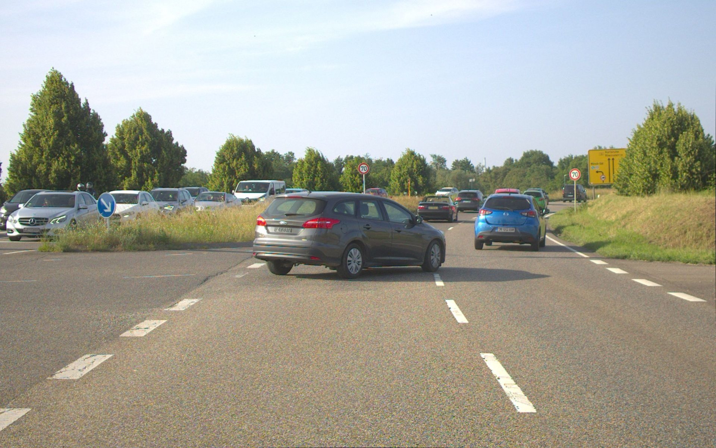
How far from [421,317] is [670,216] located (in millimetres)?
23902

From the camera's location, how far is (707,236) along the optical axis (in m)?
33.8

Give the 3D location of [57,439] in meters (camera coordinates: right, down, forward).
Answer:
(-1.84, 1.35, 7.90)

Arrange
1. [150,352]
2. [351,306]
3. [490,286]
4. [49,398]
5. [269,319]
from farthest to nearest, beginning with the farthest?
[490,286] → [351,306] → [269,319] → [150,352] → [49,398]

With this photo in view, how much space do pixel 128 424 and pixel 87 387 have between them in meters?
1.61

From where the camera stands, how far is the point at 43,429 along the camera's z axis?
26.5ft

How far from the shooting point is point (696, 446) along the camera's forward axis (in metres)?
7.95

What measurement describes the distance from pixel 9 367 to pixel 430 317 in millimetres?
6079

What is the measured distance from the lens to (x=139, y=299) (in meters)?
17.5

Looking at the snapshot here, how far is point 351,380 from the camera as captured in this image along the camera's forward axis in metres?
10.3

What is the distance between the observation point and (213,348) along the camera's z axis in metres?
12.4

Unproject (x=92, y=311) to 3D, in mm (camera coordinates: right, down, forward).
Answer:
(-3261, 1134, 15836)

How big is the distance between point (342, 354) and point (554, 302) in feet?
21.2

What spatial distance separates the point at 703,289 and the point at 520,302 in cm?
445

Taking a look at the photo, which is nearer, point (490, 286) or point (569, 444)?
point (569, 444)

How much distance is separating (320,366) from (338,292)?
8.07 metres

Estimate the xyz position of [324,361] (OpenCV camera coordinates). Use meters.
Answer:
(-0.28, 1.27, 11.57)

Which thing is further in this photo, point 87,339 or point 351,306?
point 351,306

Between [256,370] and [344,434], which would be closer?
[344,434]

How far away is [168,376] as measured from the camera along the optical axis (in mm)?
10487

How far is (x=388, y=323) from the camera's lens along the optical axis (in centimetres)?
1491

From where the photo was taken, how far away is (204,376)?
34.7 ft

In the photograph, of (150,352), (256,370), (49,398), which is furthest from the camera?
(150,352)
